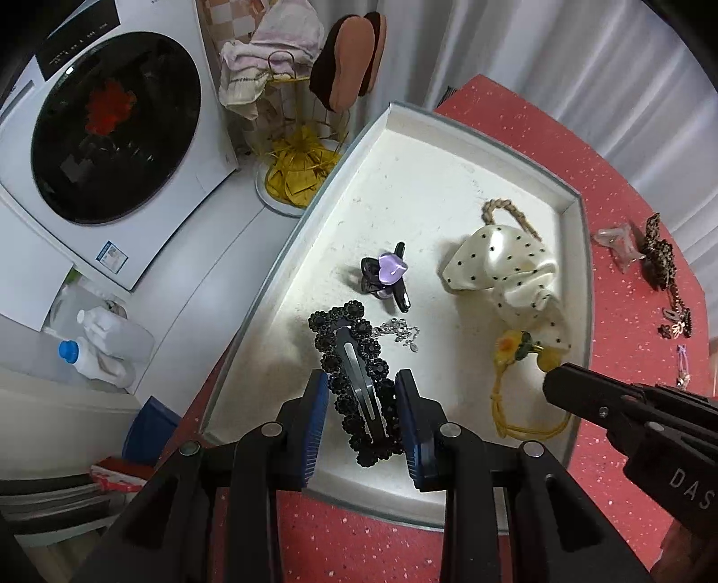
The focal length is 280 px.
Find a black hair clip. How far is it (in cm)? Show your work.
Location: (382, 276)
Edge pixels: (361, 280), (402, 277)
Apparent size = √((402 - 361)² + (280 - 277)²) = 41 px
True size ≈ 2.3 cm
Depth = focal length · true size / apparent size = 280 · 2.3 / 41 = 15.7 cm
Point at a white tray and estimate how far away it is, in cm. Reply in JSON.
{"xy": [417, 176], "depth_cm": 20.9}
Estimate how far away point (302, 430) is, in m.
0.080
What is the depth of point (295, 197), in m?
0.823
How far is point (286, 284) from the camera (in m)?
0.162
